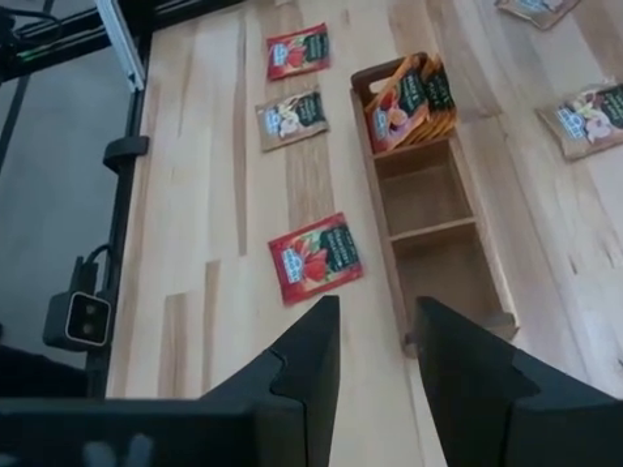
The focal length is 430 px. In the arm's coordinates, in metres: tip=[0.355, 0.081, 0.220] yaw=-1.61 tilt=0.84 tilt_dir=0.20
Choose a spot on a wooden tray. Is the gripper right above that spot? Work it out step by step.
Wooden tray: pixel (432, 249)
Going straight down, the gripper lands at: (430, 396)
Error right in the picture ≈ 0.013 m
Error up in the picture ≈ 0.110 m
Picture right, in the arm's axes = (cos(yaw), sin(yaw)) = (cos(-1.61), sin(-1.61)) = (-0.039, -0.999)
Picture up, in the arm's axes = (-sin(yaw), cos(yaw)) = (0.999, -0.039)
Move = error right × picture right + error up × picture up = 0.013 × (-0.039, -0.999) + 0.110 × (0.999, -0.039) = (0.109, -0.017) m
New position = tip + move = (0.355, 0.081) + (0.109, -0.017) = (0.464, 0.064) m
Distance to move = √(0.109² + (-0.017)²) = 0.110 m
Lined up (within 0.02 m)? 0.110 ≥ 0.02, so no
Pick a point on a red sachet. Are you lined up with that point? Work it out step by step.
Red sachet: pixel (314, 253)
Going straight down, the gripper lands at: (430, 396)
Error right in the picture ≈ -0.092 m
Error up in the picture ≈ 0.121 m
Picture right, in the arm's axes = (cos(yaw), sin(yaw)) = (cos(-1.61), sin(-1.61)) = (-0.039, -0.999)
Picture up, in the arm's axes = (-sin(yaw), cos(yaw)) = (0.999, -0.039)
Move = error right × picture right + error up × picture up = -0.092 × (-0.039, -0.999) + 0.121 × (0.999, -0.039) = (0.124, 0.087) m
New position = tip + move = (0.355, 0.081) + (0.124, 0.087) = (0.479, 0.168) m
Distance to move = √(0.124² + 0.087²) = 0.151 m
Lined up (within 0.02 m)? 0.151 ≥ 0.02, so no
